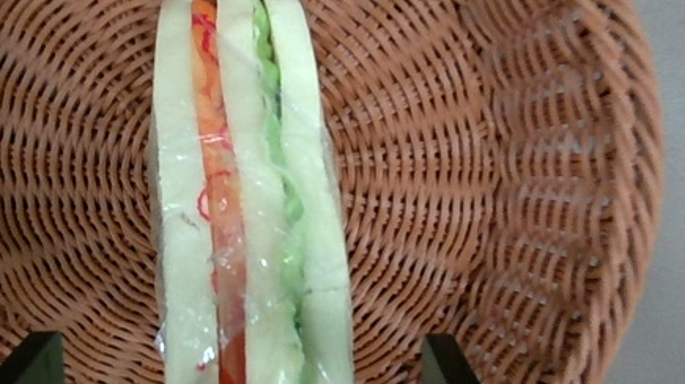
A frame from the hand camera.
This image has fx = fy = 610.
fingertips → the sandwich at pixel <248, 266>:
1in
